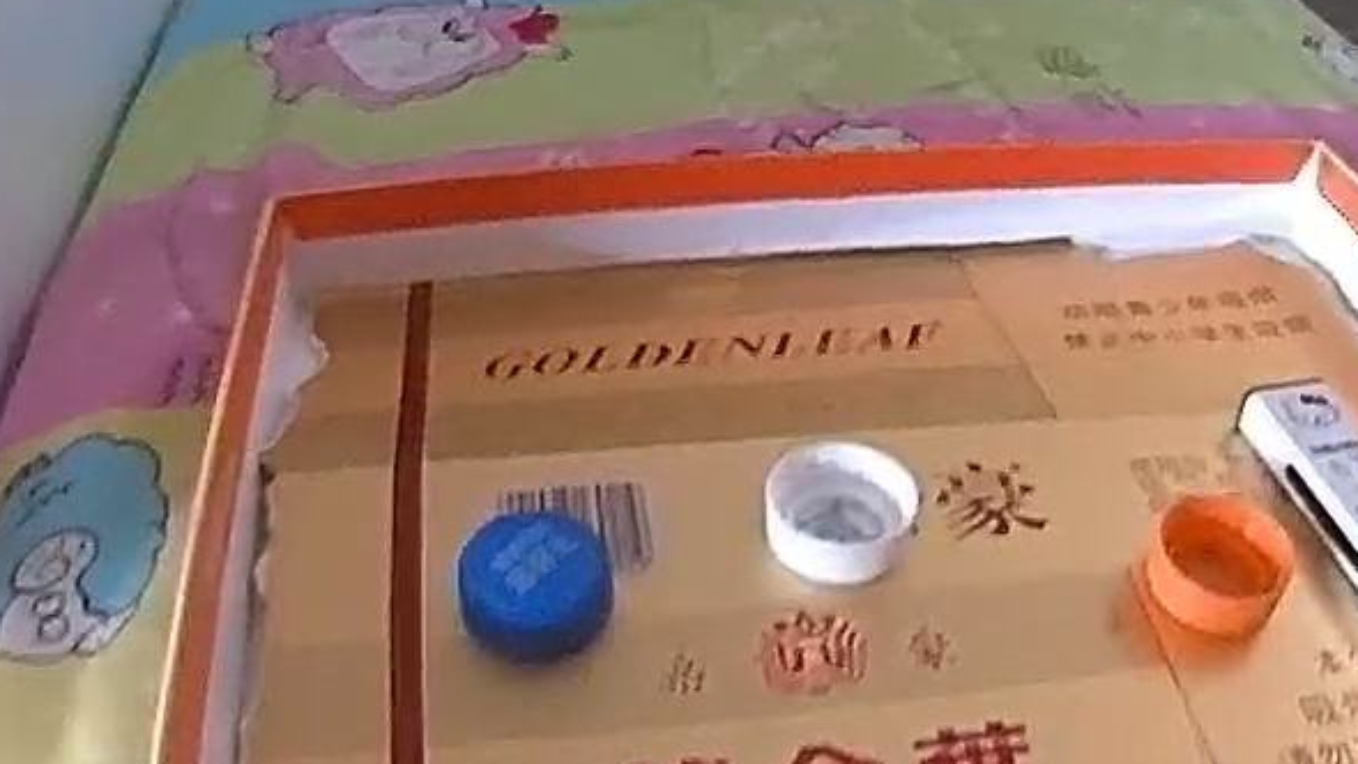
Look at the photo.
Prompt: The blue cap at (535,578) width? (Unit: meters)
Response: 0.030 m

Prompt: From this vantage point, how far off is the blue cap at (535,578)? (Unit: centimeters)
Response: 26.6 cm

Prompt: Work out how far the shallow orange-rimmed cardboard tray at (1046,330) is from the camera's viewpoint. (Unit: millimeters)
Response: 367 mm

